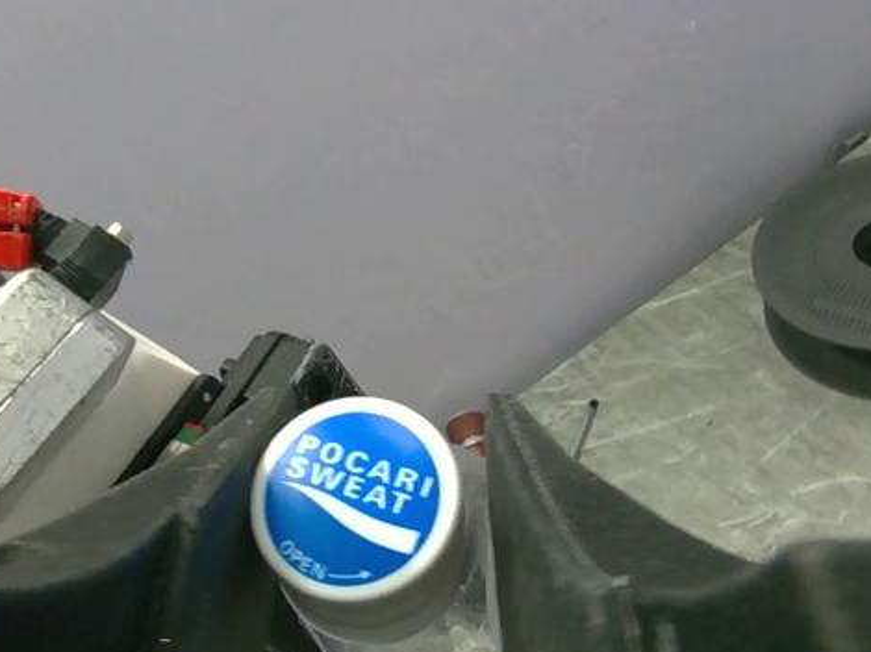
Distance from the claw tips to the blue cap is estimated at 0.044 m.
